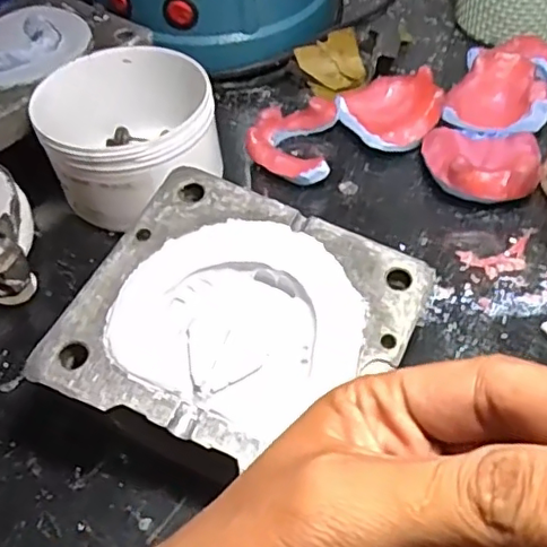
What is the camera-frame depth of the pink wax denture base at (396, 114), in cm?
40.6
